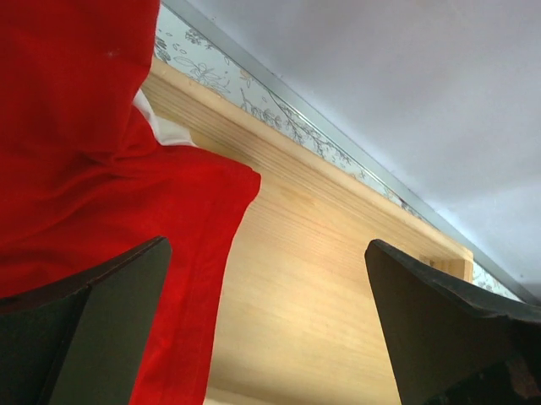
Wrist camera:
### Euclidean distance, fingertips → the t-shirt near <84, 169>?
approximately 6.1 inches

